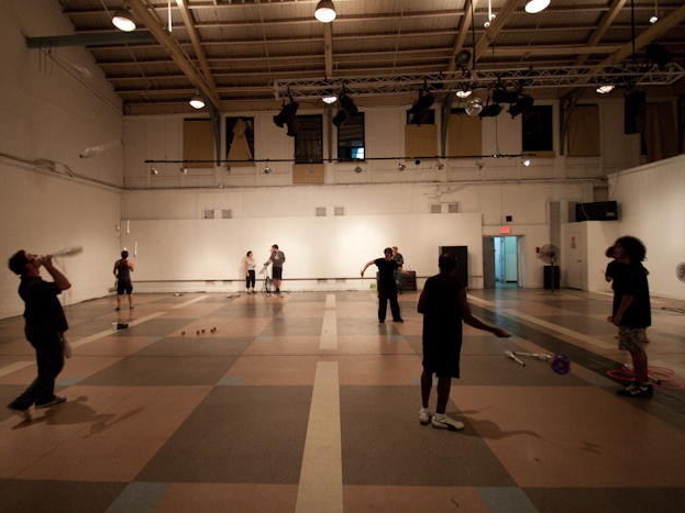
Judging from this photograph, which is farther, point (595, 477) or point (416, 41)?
point (416, 41)

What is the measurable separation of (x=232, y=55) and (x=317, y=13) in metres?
6.20

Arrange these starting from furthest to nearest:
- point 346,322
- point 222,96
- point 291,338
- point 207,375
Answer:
1. point 222,96
2. point 346,322
3. point 291,338
4. point 207,375

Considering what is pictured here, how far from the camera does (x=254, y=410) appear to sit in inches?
130

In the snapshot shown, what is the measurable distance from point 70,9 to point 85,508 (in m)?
13.8

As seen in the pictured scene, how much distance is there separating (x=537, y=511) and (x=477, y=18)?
12.6 metres

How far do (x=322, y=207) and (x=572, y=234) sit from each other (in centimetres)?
1007

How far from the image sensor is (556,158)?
13.6 m

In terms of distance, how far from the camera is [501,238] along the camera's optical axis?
16.9m

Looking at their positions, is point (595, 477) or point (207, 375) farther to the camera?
point (207, 375)

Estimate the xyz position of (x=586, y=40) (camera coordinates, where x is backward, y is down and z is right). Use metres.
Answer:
(-11.04, -7.28, 8.16)

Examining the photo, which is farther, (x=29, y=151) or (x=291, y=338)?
(x=29, y=151)

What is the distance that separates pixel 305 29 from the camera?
10.3 metres

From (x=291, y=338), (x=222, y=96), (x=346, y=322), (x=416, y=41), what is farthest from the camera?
(x=222, y=96)

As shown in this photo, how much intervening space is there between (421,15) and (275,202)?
8167 millimetres

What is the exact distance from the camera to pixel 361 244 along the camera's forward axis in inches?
521

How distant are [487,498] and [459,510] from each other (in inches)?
10.0

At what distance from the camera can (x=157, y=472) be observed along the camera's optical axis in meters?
2.35

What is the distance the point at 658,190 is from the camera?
1092 cm

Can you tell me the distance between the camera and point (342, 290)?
43.4 feet

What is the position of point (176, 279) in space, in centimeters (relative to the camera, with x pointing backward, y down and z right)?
(-1302, 96, -697)

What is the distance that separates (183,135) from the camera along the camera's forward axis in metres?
13.4

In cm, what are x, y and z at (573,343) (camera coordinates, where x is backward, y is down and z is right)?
(-580, 153, 406)
